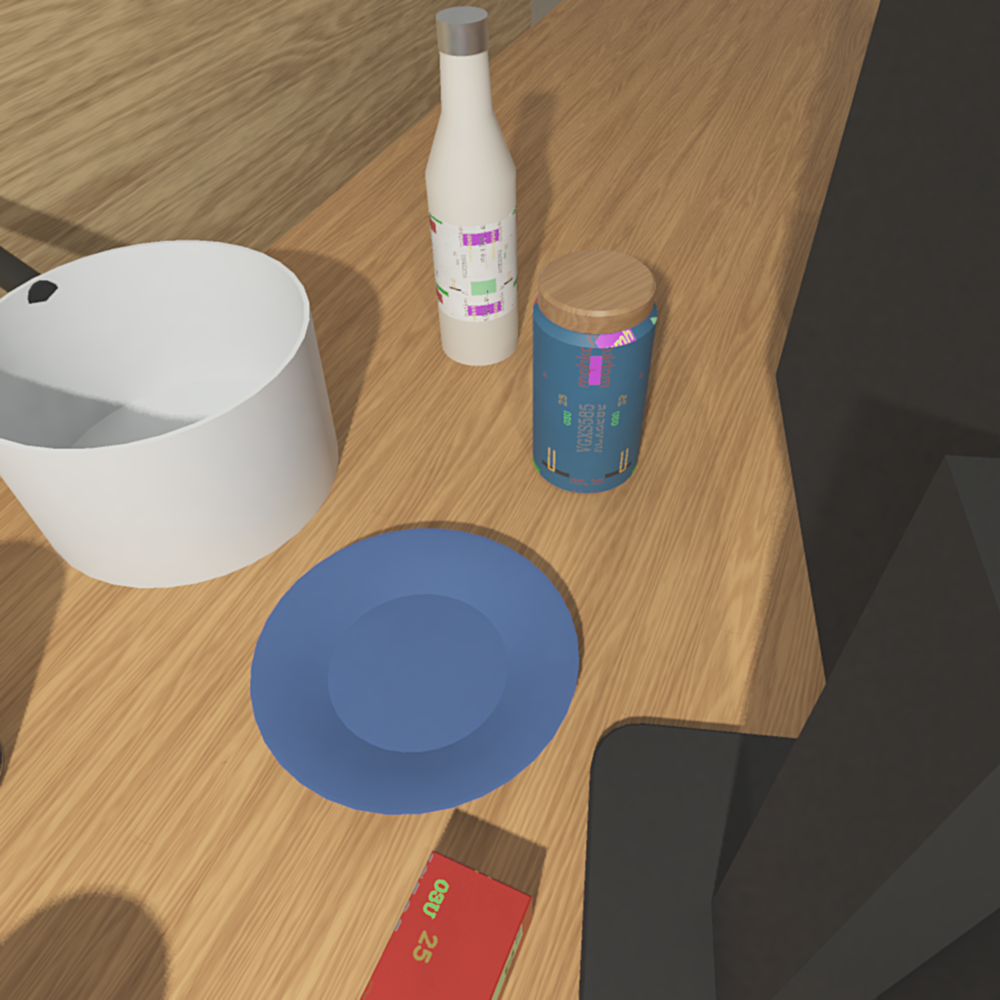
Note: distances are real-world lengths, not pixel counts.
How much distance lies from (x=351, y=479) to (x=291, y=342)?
0.10m

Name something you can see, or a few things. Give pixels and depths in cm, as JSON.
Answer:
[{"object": "pot", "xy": [154, 377], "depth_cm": 59.8}, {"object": "bottle", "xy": [472, 201], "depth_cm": 52.5}]

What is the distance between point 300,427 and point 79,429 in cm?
20.1

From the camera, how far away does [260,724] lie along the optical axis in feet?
1.33

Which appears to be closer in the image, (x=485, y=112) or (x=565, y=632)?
(x=565, y=632)

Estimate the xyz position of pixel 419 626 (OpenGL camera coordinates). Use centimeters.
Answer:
(-4.5, -7.1, -46.0)

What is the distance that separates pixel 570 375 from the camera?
45.6cm

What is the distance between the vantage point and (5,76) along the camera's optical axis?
66.4 cm

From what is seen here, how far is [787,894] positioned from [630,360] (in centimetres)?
28.6

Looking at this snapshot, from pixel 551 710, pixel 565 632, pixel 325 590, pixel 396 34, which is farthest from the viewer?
pixel 396 34

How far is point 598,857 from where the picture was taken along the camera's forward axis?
0.37 m

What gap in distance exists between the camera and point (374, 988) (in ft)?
1.03

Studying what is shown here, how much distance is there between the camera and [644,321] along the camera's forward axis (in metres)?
0.45

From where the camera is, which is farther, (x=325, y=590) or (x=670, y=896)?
(x=325, y=590)

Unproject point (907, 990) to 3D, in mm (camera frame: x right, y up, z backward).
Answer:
(107, -129, -214)

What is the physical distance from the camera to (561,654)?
43.0cm

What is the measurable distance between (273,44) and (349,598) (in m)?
0.76

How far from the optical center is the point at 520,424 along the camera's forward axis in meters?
0.58
